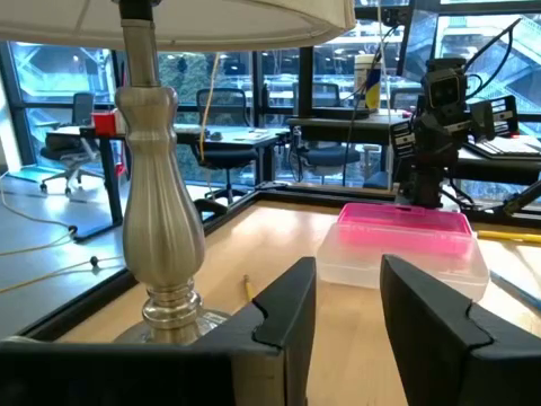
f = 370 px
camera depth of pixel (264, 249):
59 cm
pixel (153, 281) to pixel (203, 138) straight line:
180 cm
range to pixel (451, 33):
293 cm
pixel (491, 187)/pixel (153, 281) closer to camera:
pixel (153, 281)
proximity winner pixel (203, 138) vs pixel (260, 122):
pixel (203, 138)
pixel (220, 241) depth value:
62 cm
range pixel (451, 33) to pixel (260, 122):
179 cm
